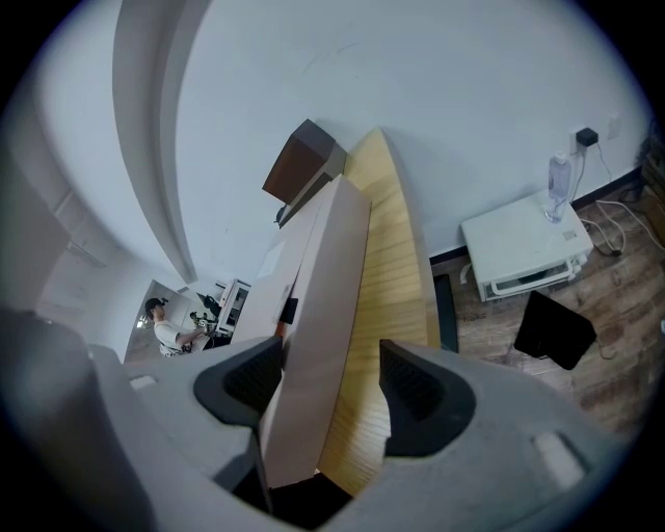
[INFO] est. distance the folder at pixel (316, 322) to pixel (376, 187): 195 millimetres
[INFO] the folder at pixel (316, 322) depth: 116 millimetres
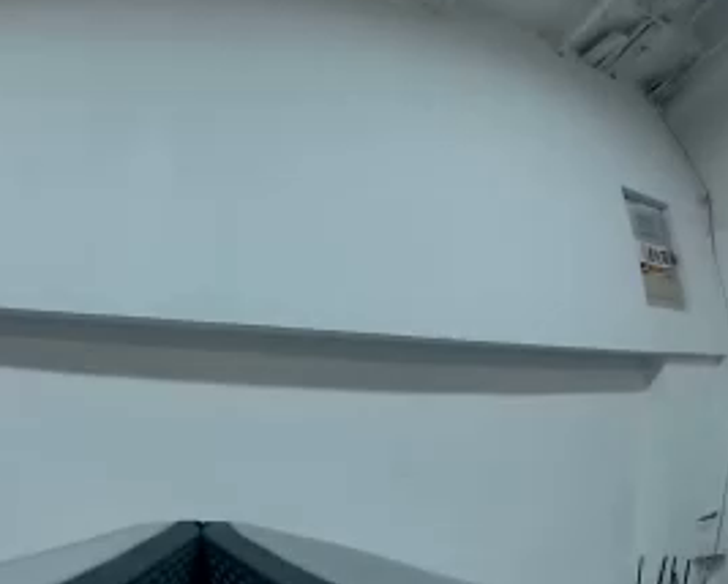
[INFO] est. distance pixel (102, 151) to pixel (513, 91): 1649 millimetres
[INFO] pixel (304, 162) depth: 1266 millimetres
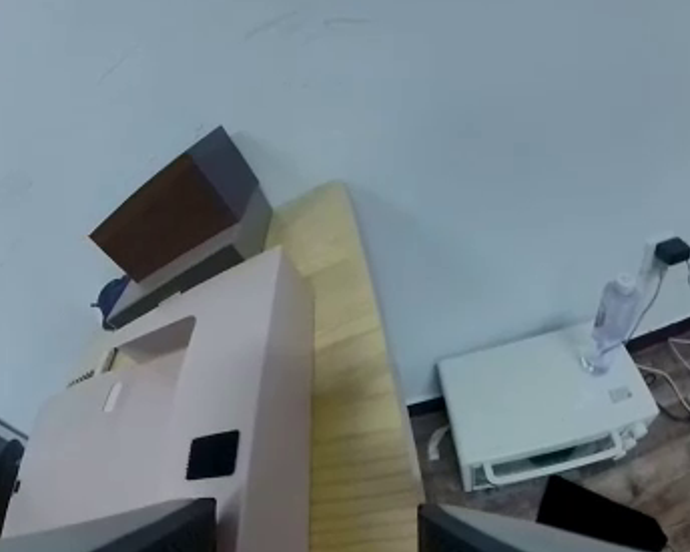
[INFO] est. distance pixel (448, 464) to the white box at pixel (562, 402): 416 millimetres
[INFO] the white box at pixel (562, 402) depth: 521 millimetres
